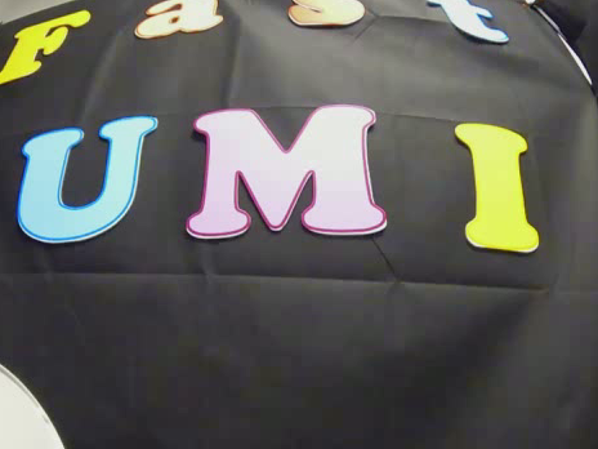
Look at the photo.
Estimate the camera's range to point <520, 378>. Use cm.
67.1 cm
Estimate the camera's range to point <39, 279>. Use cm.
73.6 cm
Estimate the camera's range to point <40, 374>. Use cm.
66.5 cm
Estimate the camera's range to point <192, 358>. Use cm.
69.0 cm
